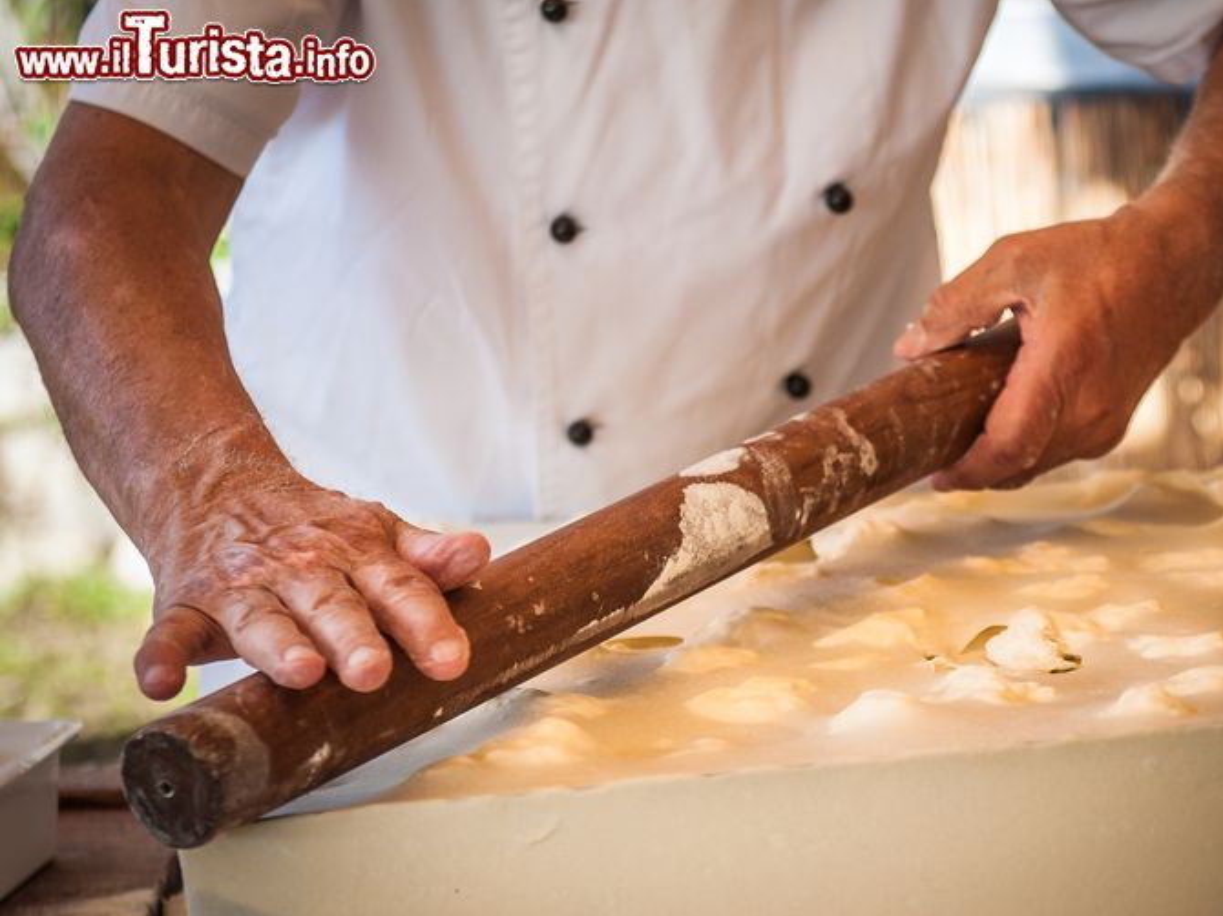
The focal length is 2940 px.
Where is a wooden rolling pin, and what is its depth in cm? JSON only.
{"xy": [568, 593], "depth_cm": 116.2}
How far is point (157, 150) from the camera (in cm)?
134.9
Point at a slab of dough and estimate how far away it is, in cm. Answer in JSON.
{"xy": [1010, 807], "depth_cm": 111.0}
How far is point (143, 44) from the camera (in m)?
1.336
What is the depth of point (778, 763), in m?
1.096
